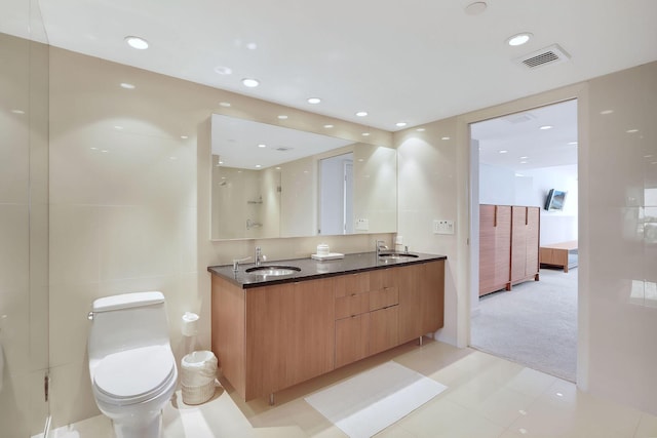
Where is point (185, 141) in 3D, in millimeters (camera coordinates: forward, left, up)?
(2330, 1069, 582)

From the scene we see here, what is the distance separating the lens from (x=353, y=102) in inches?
109

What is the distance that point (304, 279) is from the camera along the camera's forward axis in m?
2.18

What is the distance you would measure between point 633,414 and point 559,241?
7980 mm

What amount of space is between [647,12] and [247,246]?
2802mm

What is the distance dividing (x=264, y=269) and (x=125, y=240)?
1.00m

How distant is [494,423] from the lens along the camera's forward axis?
1965 millimetres

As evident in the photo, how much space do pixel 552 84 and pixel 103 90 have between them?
3215 mm

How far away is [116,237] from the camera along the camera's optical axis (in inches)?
81.7

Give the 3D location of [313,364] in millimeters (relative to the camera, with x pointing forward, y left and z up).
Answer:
(2254, 107, -1052)

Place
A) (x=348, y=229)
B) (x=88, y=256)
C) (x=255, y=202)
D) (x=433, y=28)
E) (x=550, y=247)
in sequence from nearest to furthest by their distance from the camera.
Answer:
(x=433, y=28) < (x=88, y=256) < (x=255, y=202) < (x=348, y=229) < (x=550, y=247)

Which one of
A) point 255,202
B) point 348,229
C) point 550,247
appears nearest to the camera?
point 255,202

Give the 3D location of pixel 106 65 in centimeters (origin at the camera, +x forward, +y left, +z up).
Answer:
(204, 145, 101)

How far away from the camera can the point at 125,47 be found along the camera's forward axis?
1891mm

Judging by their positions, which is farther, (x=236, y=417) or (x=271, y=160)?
(x=271, y=160)

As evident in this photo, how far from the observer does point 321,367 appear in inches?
90.6

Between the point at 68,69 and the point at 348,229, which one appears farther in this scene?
the point at 348,229

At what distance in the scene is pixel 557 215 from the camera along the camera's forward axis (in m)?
8.45

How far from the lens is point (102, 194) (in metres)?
2.04

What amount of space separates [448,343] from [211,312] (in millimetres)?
2338

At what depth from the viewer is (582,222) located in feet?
7.66

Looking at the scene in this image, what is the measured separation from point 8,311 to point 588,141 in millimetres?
3577

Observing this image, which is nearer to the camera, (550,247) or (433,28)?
(433,28)
